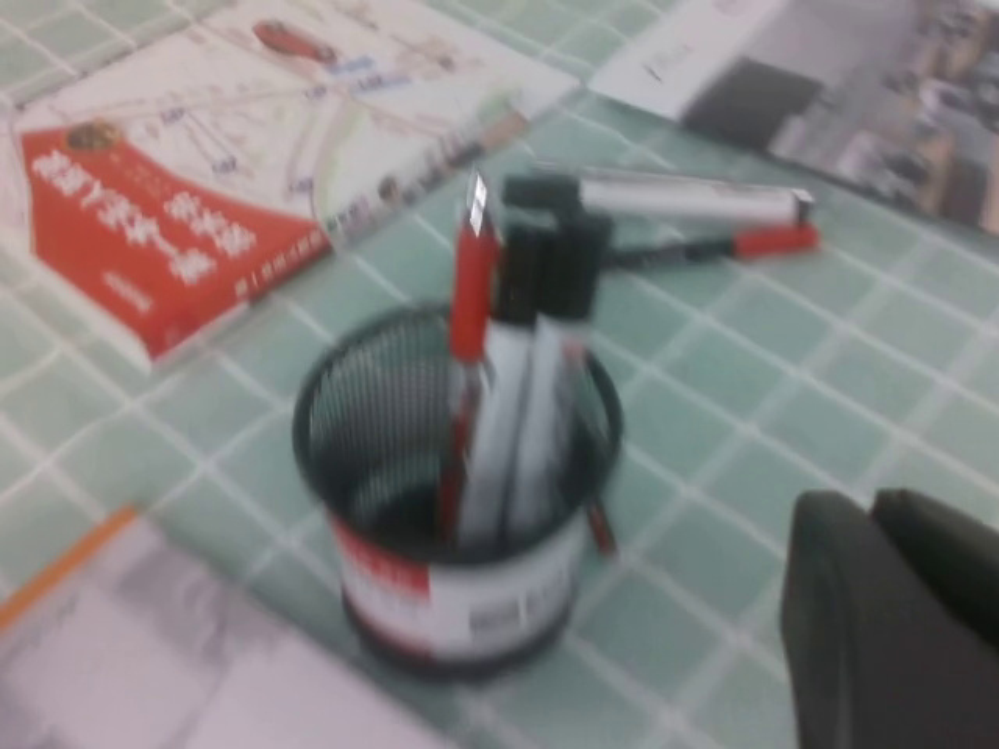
**Question:** Guess the length of the pen seen at (547, 191). Give it in inches.
**Answer:** 6 inches

**Question:** How far does the camera sit from the pen seen at (547, 191), in inches?
**Answer:** 19 inches

